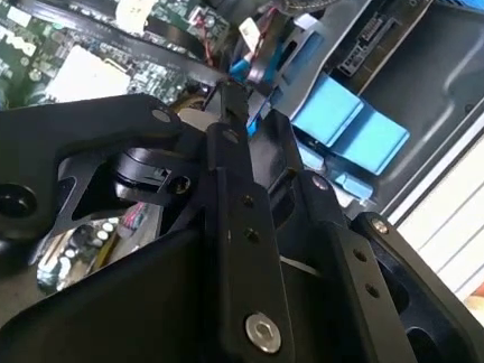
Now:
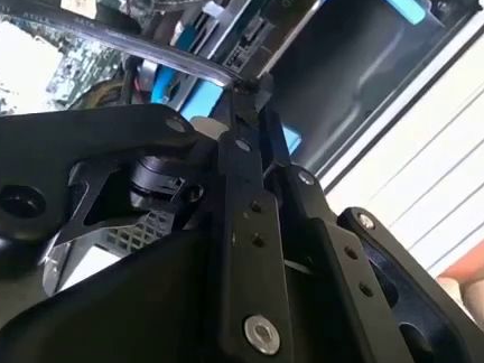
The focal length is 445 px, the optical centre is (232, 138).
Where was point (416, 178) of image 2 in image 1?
[455, 190]
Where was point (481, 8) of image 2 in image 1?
out of view
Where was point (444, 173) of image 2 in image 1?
[481, 184]
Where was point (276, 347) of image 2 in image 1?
on the gripper
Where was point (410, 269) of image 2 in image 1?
on the gripper
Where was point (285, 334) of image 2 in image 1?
on the gripper
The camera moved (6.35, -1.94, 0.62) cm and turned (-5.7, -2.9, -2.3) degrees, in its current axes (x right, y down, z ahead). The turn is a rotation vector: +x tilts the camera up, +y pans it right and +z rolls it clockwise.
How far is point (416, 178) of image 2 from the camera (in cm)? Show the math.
In image 1: (455, 190)
Lens distortion: small
With the camera's turn undone = (455, 190) rotated by (5.7, 2.9, 2.3) degrees = (481, 156)
Parallax in x = 481 - 416 = 65 px
Pixels from centre = 481 - 232 = 249 px
Depth = (focal length × move right - pixels from centre × move ahead) / parallax = (445 × 6.35 - 249 × 0.62) / 65 = (2825.75 - 154.38) / 65 = 2671.37 / 65 = 41.1 cm
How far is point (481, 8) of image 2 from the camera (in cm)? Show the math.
In image 1: out of view, so can't triangulate
Depth ≈ 15.7 cm
